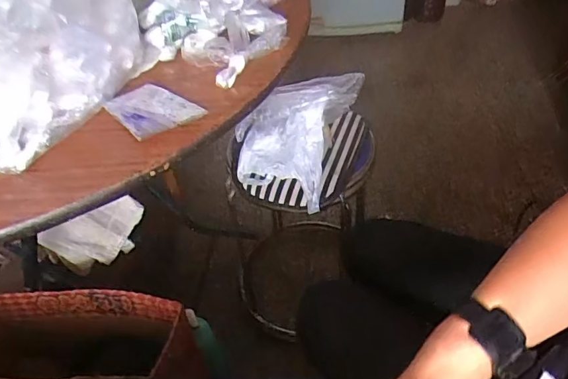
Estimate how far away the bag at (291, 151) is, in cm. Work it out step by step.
Edge pixels: (356, 72), (307, 213)
Physical size ~ 28.3 cm
Size in pixels = sqrt((356 - 307)**2 + (213 - 72)**2) = 149 px
Focal length ~ 460 px
Depth = focal length * physical size / size in pixels = 460 * 28.3 / 149 = 87.4 cm
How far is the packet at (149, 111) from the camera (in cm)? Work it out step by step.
Edge pixels: (103, 106), (207, 113)
Physical size ~ 10.7 cm
Size in pixels = sqrt((207 - 103)**2 + (113 - 106)**2) = 104 px
Depth = focal length * physical size / size in pixels = 460 * 10.7 / 104 = 47.3 cm
